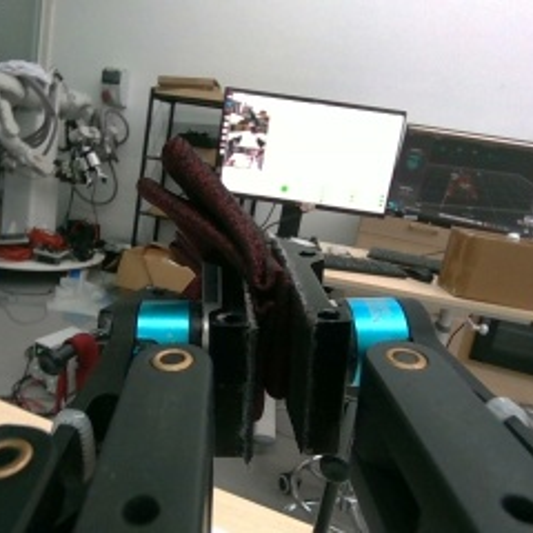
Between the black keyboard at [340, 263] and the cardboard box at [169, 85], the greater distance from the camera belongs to the cardboard box.
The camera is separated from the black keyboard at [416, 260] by 164.3 centimeters.
